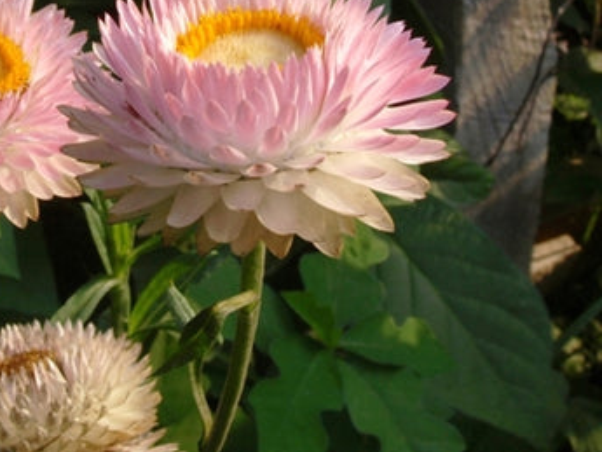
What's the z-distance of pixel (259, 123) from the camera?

About 33.3cm from the camera.

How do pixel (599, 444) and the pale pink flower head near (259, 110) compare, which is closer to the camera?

Going with the pale pink flower head near (259, 110).

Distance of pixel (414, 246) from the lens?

65.1cm.

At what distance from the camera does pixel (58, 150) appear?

39.0cm or so.

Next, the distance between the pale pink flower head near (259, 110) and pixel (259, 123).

I get 0.2cm.

